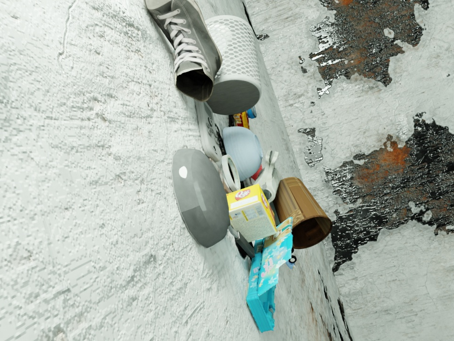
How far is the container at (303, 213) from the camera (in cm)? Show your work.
Edges: (283, 178), (316, 244)
Actual size ≈ 20.4 cm
Size in pixels = √((316 − 283)² + (244 − 178)²) = 74 px
Focal length ≈ 430 px
Distance from the camera = focal length × actual size ÷ size in pixels = 430 × 20.4 ÷ 74 = 118.5 cm
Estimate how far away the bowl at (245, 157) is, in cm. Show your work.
Edges: (225, 127), (249, 177)
Actual size ≈ 14.8 cm
Size in pixels = √((249 − 225)² + (177 − 127)²) = 55 px
Distance from the camera = focal length × actual size ÷ size in pixels = 430 × 14.8 ÷ 55 = 115.7 cm
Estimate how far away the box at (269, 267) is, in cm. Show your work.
Edges: (280, 223), (263, 332)
Actual size ≈ 24.1 cm
Size in pixels = √((280 − 263)² + (332 − 223)²) = 110 px
Distance from the camera = focal length × actual size ÷ size in pixels = 430 × 24.1 ÷ 110 = 94.2 cm
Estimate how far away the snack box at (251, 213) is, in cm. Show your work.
Edges: (242, 188), (259, 239)
Actual size ≈ 11.6 cm
Size in pixels = √((259 − 242)² + (239 − 188)²) = 54 px
Distance from the camera = focal length × actual size ÷ size in pixels = 430 × 11.6 ÷ 54 = 92.4 cm
